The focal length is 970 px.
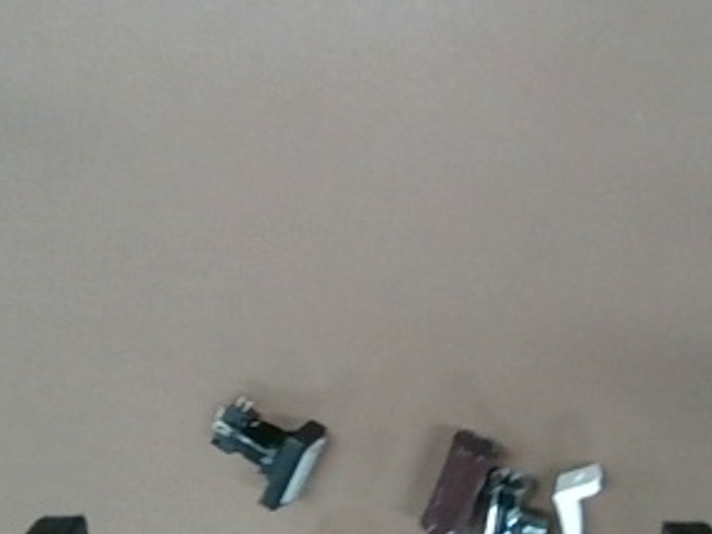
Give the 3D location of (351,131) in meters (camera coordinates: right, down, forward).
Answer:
(-0.002, -0.079, 0.557)

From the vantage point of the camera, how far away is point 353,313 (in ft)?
1.913

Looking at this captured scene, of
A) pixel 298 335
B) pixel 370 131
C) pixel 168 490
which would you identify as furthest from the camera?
pixel 168 490

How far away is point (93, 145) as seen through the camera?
1.947 ft

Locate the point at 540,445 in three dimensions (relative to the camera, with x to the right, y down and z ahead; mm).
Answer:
(110, 106, 576)

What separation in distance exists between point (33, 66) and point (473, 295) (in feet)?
0.972

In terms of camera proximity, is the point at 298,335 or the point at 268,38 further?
the point at 298,335

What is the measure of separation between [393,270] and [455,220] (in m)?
0.048

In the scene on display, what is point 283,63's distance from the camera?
55.6 cm

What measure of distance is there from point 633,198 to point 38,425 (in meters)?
0.402

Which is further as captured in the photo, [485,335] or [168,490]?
[168,490]

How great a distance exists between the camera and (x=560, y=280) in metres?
0.551

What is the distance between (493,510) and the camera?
571 millimetres

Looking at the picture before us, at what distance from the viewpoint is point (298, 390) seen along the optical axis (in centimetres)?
60.2

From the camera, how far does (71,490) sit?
2.144ft

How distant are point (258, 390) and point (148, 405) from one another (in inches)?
2.90

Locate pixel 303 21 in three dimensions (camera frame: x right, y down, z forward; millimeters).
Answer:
(-29, -140, 548)

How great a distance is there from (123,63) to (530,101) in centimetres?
24.0

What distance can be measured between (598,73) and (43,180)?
33.9 cm

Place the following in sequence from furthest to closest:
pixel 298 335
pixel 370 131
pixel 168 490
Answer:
1. pixel 168 490
2. pixel 298 335
3. pixel 370 131

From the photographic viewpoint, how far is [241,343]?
60.3cm

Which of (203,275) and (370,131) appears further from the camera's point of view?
(203,275)

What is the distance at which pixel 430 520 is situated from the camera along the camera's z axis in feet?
1.893
